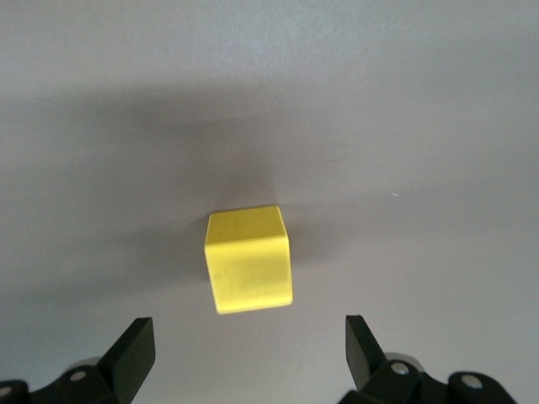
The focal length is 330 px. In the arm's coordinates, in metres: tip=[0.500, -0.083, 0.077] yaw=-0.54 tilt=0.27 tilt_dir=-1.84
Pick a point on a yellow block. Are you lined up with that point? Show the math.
Yellow block: at (248, 259)
Spot straight below the gripper: (248, 283)
Offset right in the image ≈ 0.001 m
Offset up in the image ≈ 0.017 m
Image right, in the arm's axes = (cos(yaw), sin(yaw)) = (cos(-0.54), sin(-0.54)) = (0.858, -0.514)
Image up, in the arm's axes = (-sin(yaw), cos(yaw)) = (0.514, 0.858)
Move = offset right × image right + offset up × image up = 0.001 × (0.858, -0.514) + 0.017 × (0.514, 0.858) = (0.010, 0.014) m
Target = tip + move = (0.500, -0.083) + (0.010, 0.014) = (0.510, -0.069) m
Distance to move = √(0.010² + 0.014²) = 0.017 m
Lined up (within 0.02 m)? 0.017 < 0.02, so yes
